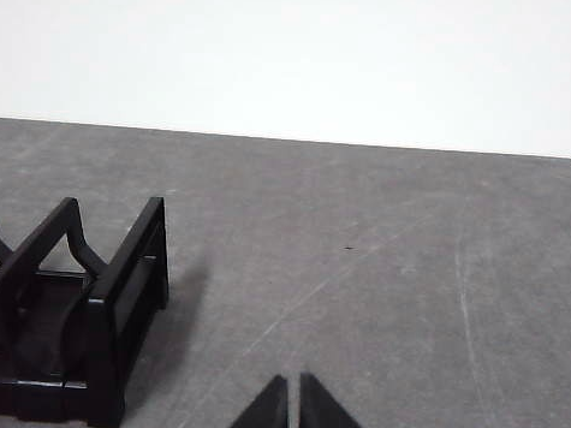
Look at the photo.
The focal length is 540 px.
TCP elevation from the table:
13.2 centimetres
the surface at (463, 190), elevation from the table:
0.0 centimetres
